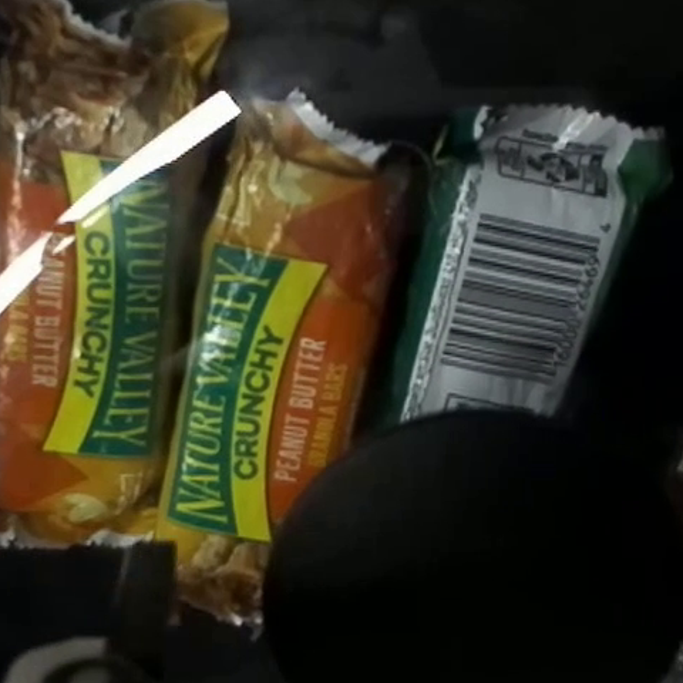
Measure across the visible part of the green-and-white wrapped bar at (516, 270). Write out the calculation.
Real span ~ 3.7 cm
Opposite edges: (420, 249), (606, 290)
Span in the image = sqrt((606 - 420)**2 + (290 - 249)**2) = 190 px
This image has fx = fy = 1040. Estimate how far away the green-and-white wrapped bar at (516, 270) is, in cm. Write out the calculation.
Depth = focal length * real span / span in the image = 1040 * 3.7 / 190 = 20.3 cm
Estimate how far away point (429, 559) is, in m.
0.14
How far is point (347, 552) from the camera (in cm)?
14.3
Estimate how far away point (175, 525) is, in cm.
24.0
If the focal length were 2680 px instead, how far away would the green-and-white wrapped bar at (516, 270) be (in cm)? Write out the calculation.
Depth = focal length * real span / span in the image = 2680 * 3.7 / 190 = 52.2 cm
